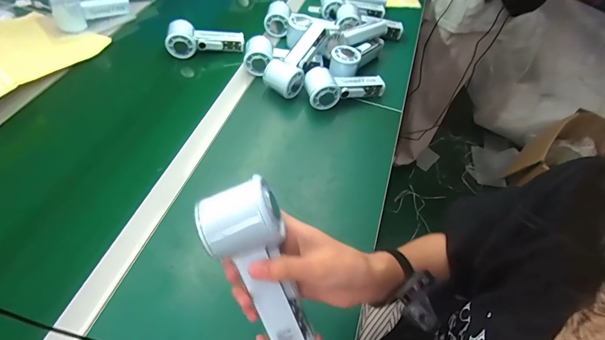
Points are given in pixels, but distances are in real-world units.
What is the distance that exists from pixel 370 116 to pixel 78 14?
66.9 centimetres

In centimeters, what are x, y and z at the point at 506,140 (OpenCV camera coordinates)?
(97.4, -14.2, 159.5)

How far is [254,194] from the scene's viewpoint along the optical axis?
26.0 centimetres

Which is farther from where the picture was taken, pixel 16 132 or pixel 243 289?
pixel 16 132

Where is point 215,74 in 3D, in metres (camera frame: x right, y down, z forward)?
(-0.202, -0.224, 0.779)

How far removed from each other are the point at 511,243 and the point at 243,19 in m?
0.951

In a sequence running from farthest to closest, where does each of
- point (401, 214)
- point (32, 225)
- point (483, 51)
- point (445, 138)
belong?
point (445, 138)
point (401, 214)
point (483, 51)
point (32, 225)

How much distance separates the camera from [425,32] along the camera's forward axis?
106.5 centimetres

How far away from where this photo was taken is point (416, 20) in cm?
93.8

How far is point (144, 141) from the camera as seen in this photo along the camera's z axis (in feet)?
2.638

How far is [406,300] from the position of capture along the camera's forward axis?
1.060ft

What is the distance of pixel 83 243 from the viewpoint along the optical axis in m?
0.784

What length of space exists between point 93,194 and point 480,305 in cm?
81.6

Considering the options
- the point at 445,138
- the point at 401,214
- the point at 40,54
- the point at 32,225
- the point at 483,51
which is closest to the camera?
the point at 40,54

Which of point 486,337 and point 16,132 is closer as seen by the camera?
point 486,337

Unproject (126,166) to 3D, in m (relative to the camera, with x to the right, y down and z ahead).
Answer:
(-0.426, -0.009, 0.807)

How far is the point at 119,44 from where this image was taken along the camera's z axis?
71.7 cm

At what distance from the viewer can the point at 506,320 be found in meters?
0.267

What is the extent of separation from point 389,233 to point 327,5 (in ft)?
2.905

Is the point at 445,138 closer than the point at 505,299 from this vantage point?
No

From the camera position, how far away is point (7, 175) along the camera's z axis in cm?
68.5

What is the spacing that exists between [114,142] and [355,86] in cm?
56.5

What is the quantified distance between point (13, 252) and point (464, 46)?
123.9 cm
